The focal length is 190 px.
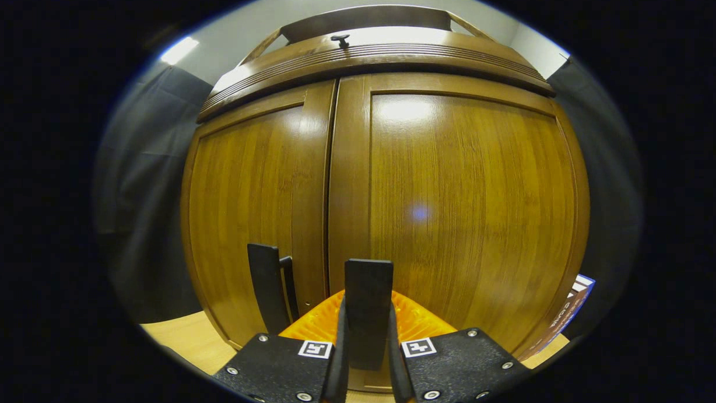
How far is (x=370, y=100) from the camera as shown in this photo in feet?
0.487

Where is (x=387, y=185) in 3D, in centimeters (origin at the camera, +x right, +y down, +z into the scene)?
(2.3, -1.4, 14.2)

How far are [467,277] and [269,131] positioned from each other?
0.249 m

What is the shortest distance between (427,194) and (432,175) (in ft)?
0.058

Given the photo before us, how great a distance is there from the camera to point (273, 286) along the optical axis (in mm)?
114

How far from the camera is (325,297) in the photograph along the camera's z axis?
14.1cm

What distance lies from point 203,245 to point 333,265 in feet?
0.666

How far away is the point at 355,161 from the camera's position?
5.79 inches

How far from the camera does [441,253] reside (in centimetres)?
13.0

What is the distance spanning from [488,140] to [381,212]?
119 millimetres

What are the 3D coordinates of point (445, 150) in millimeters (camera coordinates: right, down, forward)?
(70, -47, 133)

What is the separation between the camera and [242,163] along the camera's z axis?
17.8cm

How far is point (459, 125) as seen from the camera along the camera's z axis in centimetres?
13.1

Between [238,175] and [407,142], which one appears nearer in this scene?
[407,142]

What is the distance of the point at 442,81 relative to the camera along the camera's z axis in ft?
0.437

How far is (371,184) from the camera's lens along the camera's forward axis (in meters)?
0.144

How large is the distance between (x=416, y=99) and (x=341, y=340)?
0.207 meters

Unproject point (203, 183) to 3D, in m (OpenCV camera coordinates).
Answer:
(-0.216, -0.031, 0.194)

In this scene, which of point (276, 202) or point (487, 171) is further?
point (276, 202)

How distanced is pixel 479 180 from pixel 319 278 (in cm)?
16.1

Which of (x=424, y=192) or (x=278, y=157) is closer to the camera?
(x=424, y=192)
